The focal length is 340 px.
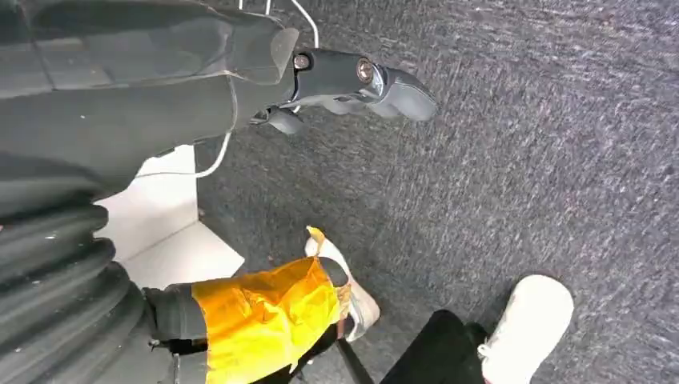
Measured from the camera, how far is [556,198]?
548mm

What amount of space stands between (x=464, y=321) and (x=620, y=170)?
417mm

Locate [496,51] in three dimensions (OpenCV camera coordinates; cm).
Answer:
(23.7, -22.4, 53.7)

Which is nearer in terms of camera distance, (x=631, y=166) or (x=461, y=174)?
(x=631, y=166)

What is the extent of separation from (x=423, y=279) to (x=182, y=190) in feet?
3.026

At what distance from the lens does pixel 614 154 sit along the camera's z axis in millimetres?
483

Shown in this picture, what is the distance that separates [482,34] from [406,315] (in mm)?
628

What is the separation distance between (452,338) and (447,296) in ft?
0.777

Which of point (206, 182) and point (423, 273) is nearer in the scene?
point (423, 273)

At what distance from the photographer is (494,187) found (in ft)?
1.983

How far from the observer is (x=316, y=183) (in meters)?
0.877

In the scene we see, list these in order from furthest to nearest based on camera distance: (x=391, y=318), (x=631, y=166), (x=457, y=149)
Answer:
(x=391, y=318) → (x=457, y=149) → (x=631, y=166)

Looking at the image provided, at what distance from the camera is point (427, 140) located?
0.658 meters

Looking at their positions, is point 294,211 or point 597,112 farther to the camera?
point 294,211

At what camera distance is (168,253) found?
119.5 cm

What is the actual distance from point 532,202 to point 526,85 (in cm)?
19.2

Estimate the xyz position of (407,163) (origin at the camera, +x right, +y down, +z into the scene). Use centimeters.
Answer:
(12.7, -6.1, 69.7)

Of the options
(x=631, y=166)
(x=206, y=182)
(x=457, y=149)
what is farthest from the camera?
(x=206, y=182)

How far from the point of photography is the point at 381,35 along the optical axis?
64.9 cm

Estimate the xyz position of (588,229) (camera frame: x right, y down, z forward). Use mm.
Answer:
(382, 56, 533)

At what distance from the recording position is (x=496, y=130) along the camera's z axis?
0.573m

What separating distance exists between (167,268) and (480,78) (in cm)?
109.7

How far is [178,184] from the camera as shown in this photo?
3.996ft
